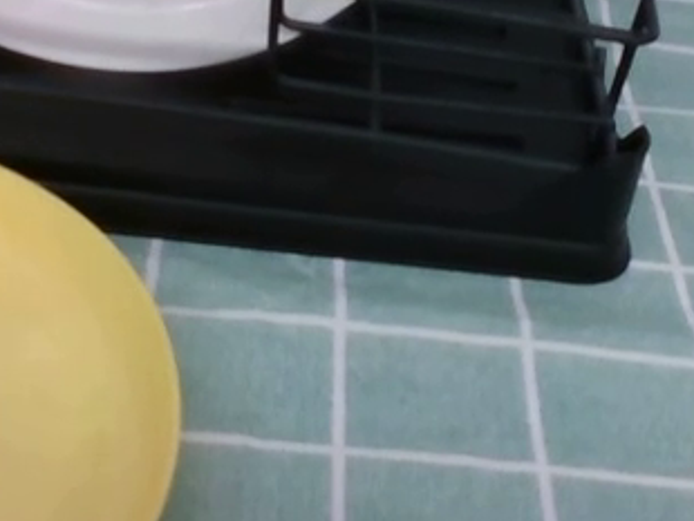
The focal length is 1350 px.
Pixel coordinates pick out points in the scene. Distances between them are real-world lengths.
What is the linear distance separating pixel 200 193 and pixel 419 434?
0.302 ft

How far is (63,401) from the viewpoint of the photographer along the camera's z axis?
1.048 feet

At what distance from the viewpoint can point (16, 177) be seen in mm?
346

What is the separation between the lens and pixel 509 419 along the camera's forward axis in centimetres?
34.2

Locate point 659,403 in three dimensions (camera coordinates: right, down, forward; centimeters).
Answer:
(8.2, 3.8, 35.5)

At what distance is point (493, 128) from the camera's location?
402 millimetres

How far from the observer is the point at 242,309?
0.35 metres

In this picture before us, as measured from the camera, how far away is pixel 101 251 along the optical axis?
334 millimetres

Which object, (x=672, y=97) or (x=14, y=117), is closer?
(x=14, y=117)

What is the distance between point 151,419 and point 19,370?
3.9 centimetres

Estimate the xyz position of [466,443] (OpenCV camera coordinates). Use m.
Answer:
(0.030, 0.045, 0.334)

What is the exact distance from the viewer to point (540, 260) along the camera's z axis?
0.38 m

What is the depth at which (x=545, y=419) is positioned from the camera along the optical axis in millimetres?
344

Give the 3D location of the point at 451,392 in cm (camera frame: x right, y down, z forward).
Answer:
(2.7, 3.4, 34.5)

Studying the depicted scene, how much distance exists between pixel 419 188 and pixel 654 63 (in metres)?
0.14

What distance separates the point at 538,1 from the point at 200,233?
156mm

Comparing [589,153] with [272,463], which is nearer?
[272,463]

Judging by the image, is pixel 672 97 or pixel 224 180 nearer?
pixel 224 180

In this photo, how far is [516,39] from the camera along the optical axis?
43.5cm

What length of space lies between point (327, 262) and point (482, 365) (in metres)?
0.05

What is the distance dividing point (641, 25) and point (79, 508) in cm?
18.7
